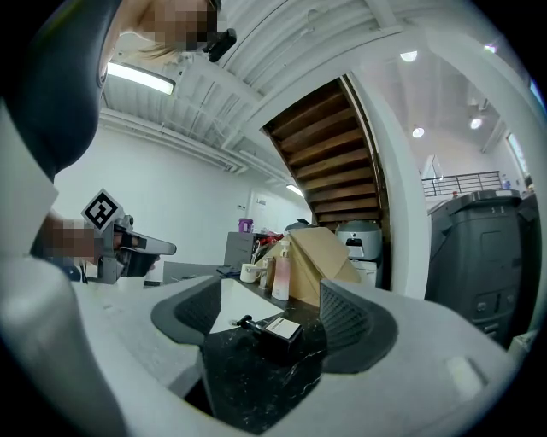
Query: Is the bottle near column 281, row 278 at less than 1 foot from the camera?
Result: No.
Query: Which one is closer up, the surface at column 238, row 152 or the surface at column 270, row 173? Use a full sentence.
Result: Looking at the surface at column 238, row 152 and the surface at column 270, row 173, what sits nearer the lens is the surface at column 238, row 152.
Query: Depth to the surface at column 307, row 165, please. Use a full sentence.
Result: In camera coordinates, the surface at column 307, row 165 has a depth of 6.6 feet.
